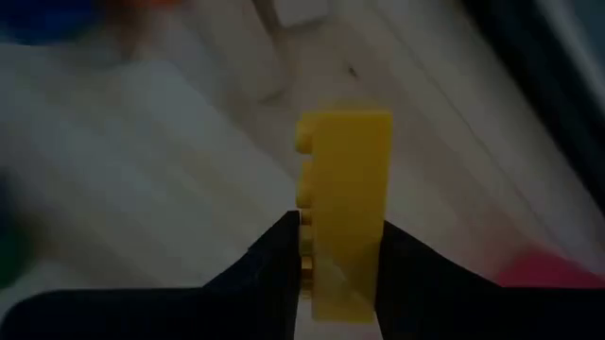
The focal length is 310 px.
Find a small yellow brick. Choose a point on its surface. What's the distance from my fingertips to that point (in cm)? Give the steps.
Where the fingertips would meet: at (335, 223), depth ≈ 10.9 cm
Small yellow brick: at (342, 199), depth ≈ 8.4 cm
Forward = object depth - fingertip depth = 8.4 - 10.9 = -2.5 cm
Right of the fingertips ≈ 0.0 cm
Down from the fingertips ≈ -1.1 cm
Straight-line distance = sqrt(forward^2 + right^2 + down^2) = sqrt((-2.5)^2 + 0.0^2 + (-1.1)^2) = 2.7 cm
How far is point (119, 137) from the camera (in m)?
0.172
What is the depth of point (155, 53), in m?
0.159
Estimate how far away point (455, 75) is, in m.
0.169
